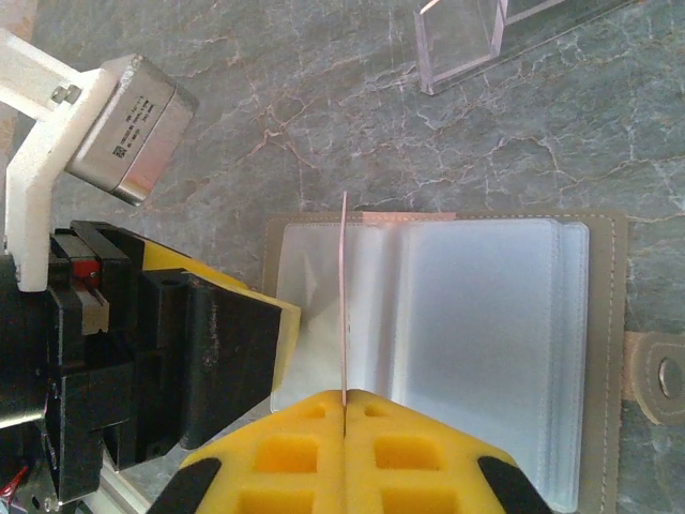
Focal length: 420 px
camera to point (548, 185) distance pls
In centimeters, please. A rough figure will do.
15 centimeters
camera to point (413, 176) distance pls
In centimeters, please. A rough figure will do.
19 centimeters
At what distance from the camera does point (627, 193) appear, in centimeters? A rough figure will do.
14 centimeters
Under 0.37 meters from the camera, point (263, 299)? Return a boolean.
true
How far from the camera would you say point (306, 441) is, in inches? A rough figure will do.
3 inches
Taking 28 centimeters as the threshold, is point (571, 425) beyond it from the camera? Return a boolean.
false
